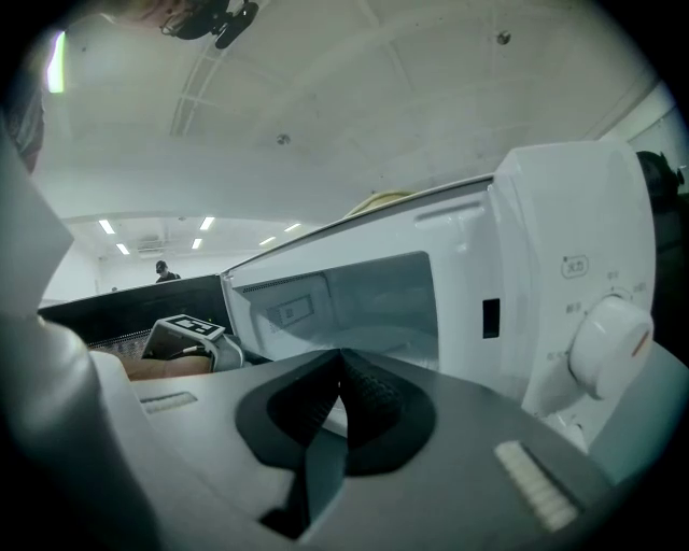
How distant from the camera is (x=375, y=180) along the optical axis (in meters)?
3.744

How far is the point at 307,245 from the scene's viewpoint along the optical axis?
0.126 meters

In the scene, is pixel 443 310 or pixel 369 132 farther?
pixel 369 132

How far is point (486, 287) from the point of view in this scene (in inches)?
2.65

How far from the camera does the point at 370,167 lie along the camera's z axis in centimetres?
330.3

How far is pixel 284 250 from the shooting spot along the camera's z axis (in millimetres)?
142

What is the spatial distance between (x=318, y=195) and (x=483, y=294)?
4.004 meters

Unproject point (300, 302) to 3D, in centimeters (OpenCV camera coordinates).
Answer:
(-10.3, 7.5, 39.7)

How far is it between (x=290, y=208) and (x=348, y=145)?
5.640 ft

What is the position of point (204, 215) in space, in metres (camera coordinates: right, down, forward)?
(-2.207, -0.918, 2.072)

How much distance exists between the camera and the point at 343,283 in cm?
43.2

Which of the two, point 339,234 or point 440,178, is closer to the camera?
point 339,234

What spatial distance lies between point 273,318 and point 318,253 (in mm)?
262

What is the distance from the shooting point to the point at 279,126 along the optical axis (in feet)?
6.511

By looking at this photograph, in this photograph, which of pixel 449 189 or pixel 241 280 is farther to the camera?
pixel 241 280

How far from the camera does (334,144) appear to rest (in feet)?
8.527

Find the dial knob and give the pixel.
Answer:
(607,335)

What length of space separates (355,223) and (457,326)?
0.088 m
